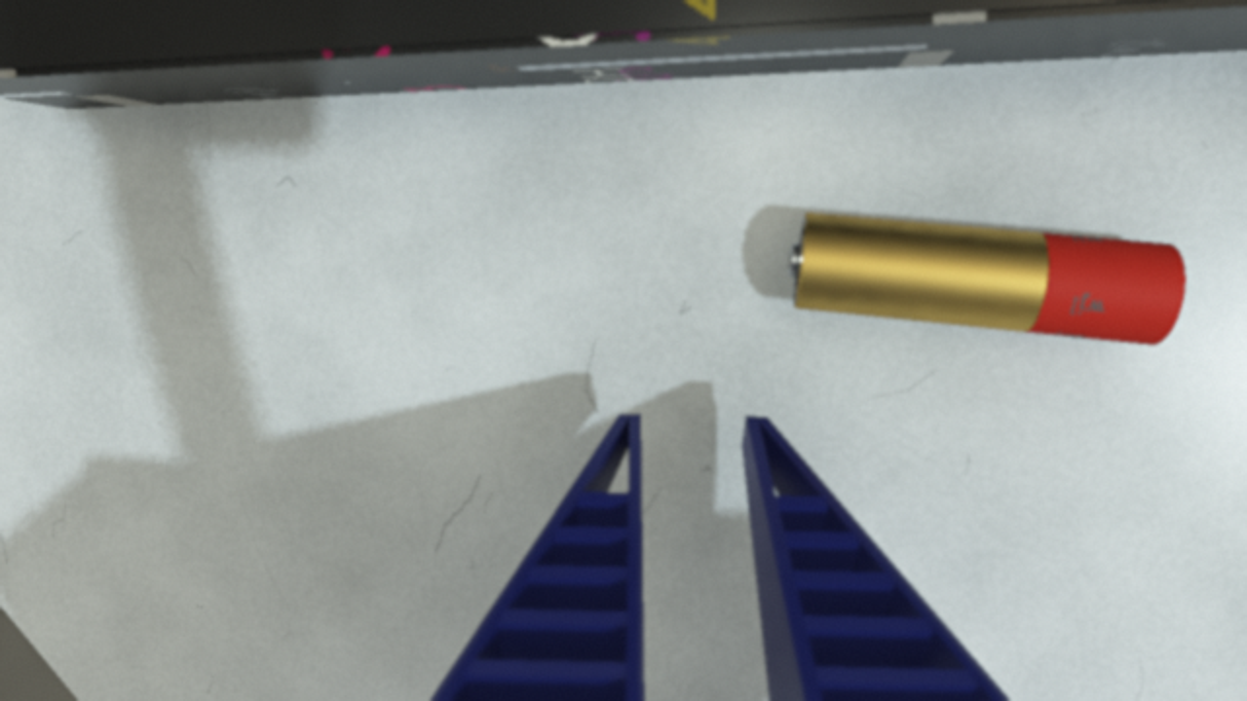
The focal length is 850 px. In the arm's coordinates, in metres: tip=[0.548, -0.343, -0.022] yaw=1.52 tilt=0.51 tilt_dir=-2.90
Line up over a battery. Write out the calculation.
Battery: pixel (988, 277)
Spot straight below the gripper: (700, 408)
Offset right in the picture ≈ 0.040 m
Offset up in the picture ≈ 0.023 m
Picture right, in the arm's axes = (cos(yaw), sin(yaw)) = (cos(1.52), sin(1.52)) = (0.051, 0.999)
Picture up, in the arm's axes = (-sin(yaw), cos(yaw)) = (-0.999, 0.051)
Move = offset right × picture right + offset up × picture up = 0.040 × (0.051, 0.999) + 0.023 × (-0.999, 0.051) = (-0.021, 0.041) m
Goal = tip + move = (0.548, -0.343) + (-0.021, 0.041) = (0.527, -0.302) m
Length of the move = √((-0.021)² + 0.041²) = 0.046 m
Lined up already (within 0.02 m)? 0.046 ≥ 0.02, so no
